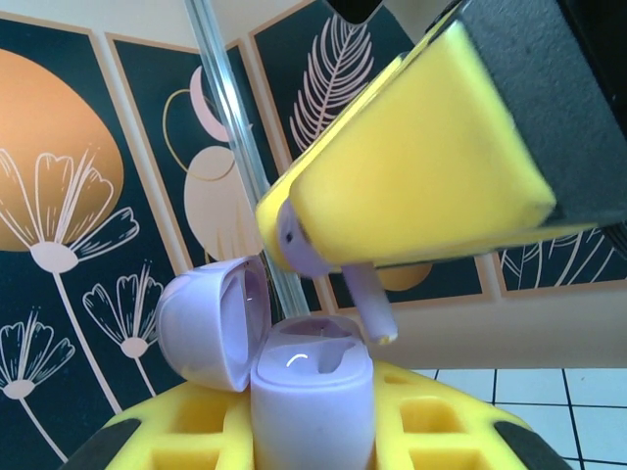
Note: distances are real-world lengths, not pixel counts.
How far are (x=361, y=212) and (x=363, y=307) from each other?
0.86 inches

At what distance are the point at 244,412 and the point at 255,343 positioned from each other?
13mm

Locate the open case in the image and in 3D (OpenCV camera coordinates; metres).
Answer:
[312,393], at (0.000, 0.022, 0.055)

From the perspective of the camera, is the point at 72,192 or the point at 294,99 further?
the point at 294,99

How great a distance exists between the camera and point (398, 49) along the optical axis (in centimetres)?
66.9

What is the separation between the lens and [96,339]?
529 millimetres

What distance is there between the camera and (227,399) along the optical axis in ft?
0.227

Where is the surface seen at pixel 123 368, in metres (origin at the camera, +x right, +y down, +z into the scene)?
(-0.270, 0.189, 0.553)

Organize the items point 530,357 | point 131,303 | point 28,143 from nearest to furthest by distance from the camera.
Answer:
1. point 28,143
2. point 131,303
3. point 530,357

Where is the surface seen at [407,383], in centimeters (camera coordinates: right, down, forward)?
(1.9, 2.9, 7.6)

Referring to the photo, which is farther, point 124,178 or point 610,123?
point 124,178

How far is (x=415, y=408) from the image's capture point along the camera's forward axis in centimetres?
7.0

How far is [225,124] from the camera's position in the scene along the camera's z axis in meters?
0.836

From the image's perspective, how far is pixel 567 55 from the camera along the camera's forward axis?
65mm

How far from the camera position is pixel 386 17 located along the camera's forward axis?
2.173 feet

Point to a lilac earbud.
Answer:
(367, 299)

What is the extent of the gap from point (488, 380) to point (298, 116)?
603 millimetres

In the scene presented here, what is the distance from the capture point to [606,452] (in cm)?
45.5

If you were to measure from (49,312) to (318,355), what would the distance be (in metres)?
0.539
